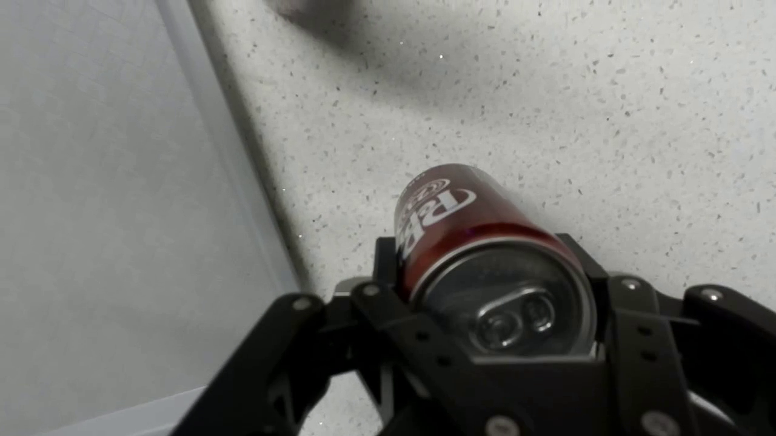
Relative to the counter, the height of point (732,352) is 13.6 cm.
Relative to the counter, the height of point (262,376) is 15.3 cm.
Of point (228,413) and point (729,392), point (729,392) is lower.
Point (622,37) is 0.0 cm above the counter.
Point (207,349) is 0.0 cm above the counter.
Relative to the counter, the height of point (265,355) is 14.6 cm.
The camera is 23.3 cm above the counter.
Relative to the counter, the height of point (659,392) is 16.8 cm.
